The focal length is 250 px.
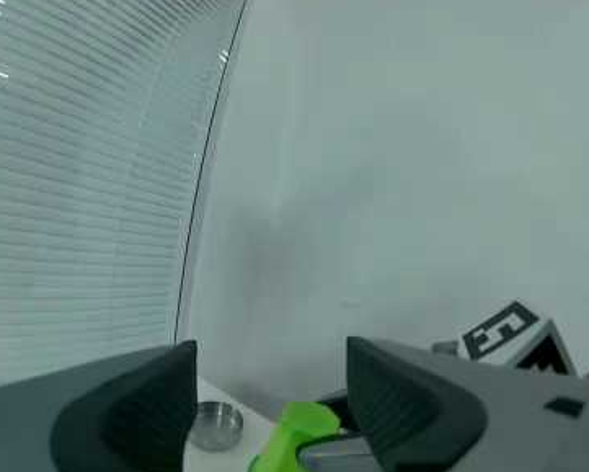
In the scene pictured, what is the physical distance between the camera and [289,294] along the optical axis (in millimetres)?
656

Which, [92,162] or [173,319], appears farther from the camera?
[173,319]

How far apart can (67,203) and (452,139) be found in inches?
32.97

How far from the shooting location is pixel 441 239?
543 mm

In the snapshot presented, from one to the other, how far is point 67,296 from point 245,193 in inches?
18.50

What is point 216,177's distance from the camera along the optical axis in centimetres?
56.0

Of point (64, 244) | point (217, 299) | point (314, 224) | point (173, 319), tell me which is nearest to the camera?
point (64, 244)

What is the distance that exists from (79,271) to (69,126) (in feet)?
0.827

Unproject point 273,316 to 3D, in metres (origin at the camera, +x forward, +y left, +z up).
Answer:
(0.662, 0.056, -0.221)

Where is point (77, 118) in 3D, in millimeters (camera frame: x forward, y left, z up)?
(291, 358, 193)

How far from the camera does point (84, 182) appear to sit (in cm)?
32.5

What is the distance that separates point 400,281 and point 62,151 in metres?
0.727

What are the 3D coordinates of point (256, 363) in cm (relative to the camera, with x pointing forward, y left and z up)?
(65.2, 10.0, -36.1)

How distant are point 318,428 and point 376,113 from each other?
2.312ft

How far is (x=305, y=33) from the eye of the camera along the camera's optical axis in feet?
2.460

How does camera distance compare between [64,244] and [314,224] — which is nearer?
[64,244]

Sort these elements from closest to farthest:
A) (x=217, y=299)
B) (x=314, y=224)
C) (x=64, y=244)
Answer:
(x=64, y=244), (x=217, y=299), (x=314, y=224)

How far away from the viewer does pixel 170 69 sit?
1.375 feet

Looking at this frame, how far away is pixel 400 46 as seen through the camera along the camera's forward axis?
0.618 metres

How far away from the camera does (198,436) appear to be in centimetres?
31.7

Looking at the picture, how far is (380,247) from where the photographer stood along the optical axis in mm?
592

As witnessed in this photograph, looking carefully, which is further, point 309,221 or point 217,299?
point 309,221

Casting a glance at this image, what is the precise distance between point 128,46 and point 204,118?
0.232 m
